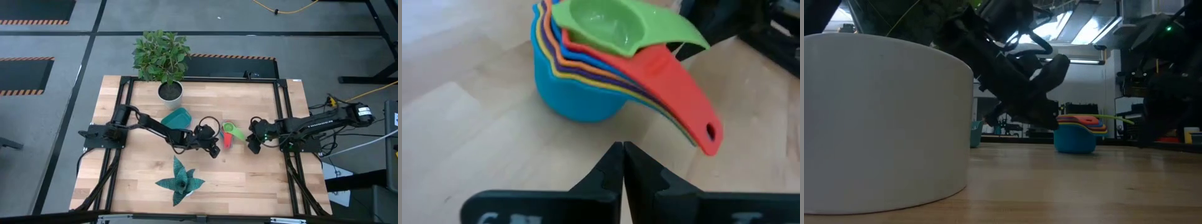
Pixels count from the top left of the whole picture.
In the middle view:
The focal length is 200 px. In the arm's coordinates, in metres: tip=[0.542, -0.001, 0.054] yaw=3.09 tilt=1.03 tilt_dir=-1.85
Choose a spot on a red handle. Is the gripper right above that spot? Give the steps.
Red handle: at (682, 99)
Going straight down, the gripper lands at: (593, 177)
Gap right in the picture ~ 0.032 m
Gap up in the picture ~ 0.029 m
Picture right, in the arm's axes = (cos(yaw), sin(yaw)) = (cos(3.09), sin(3.09)) = (-0.999, 0.052)
Picture up, in the arm's axes = (-sin(yaw), cos(yaw)) = (-0.052, -0.999)
Move = gap right * picture right + gap up * picture up = 0.032 * (-0.999, 0.052) + 0.029 * (-0.052, -0.999) = (-0.033, -0.027) m
Target = tip + move = (0.542, -0.001) + (-0.033, -0.027) = (0.509, -0.028) m
Length of the move = sqrt((-0.033)**2 + (-0.027)**2) = 0.043 m
Lined up (within 0.02 m)? 0.043 >= 0.02, so no
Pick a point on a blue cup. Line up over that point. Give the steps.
Blue cup: at (576, 93)
Going straight down, the gripper lands at: (593, 177)
Gap right in the picture ~ -0.027 m
Gap up in the picture ~ 0.039 m
Picture right, in the arm's axes = (cos(yaw), sin(yaw)) = (cos(3.09), sin(3.09)) = (-0.999, 0.052)
Picture up, in the arm's axes = (-sin(yaw), cos(yaw)) = (-0.052, -0.999)
Move = gap right * picture right + gap up * picture up = -0.027 * (-0.999, 0.052) + 0.039 * (-0.052, -0.999) = (0.025, -0.040) m
Target = tip + move = (0.542, -0.001) + (0.025, -0.040) = (0.567, -0.041) m
Length of the move = sqrt(0.025**2 + (-0.040)**2) = 0.047 m
Lined up before the move (within 0.02 m)? 0.047 >= 0.02, so no
